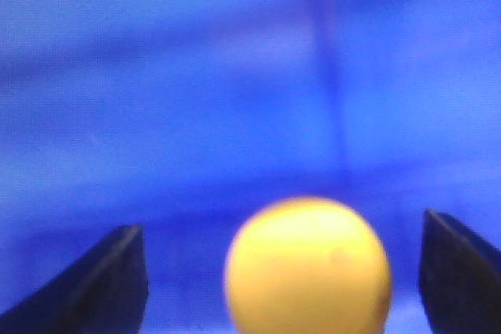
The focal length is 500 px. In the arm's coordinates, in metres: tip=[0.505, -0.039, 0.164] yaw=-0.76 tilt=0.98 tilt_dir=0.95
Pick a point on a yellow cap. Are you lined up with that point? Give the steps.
Yellow cap: at (308, 286)
Going straight down, the gripper lands at: (282, 256)
Error right in the picture ≈ 0.007 m
Error up in the picture ≈ -0.009 m
Picture right, in the arm's axes = (cos(yaw), sin(yaw)) = (cos(-0.76), sin(-0.76)) = (0.725, -0.689)
Picture up, in the arm's axes = (-sin(yaw), cos(yaw)) = (0.689, 0.725)
Move = error right · picture right + error up · picture up = 0.007 · (0.725, -0.689) + (-0.009) · (0.689, 0.725) = (-0.001, -0.011) m
New position = tip + move = (0.505, -0.039) + (-0.001, -0.011) = (0.504, -0.050) m
Distance to move = √((-0.001)² + (-0.011)²) = 0.011 m
Lined up (within 0.02 m)? 0.011 < 0.02, so yes
